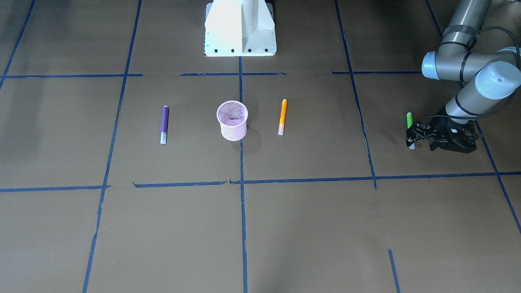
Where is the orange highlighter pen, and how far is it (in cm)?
(284, 104), 94.5 cm
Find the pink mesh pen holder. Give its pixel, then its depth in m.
(232, 115), 0.911 m
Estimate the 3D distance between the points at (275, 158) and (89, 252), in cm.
56.9
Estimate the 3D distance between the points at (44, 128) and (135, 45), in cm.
41.1
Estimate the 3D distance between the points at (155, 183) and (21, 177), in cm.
38.7
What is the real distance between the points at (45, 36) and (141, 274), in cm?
92.6
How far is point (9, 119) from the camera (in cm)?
88.2
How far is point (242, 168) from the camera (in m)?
0.850
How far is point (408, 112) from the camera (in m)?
0.960
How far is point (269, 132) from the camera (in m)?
0.904
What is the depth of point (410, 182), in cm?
85.9
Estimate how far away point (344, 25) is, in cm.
111.9
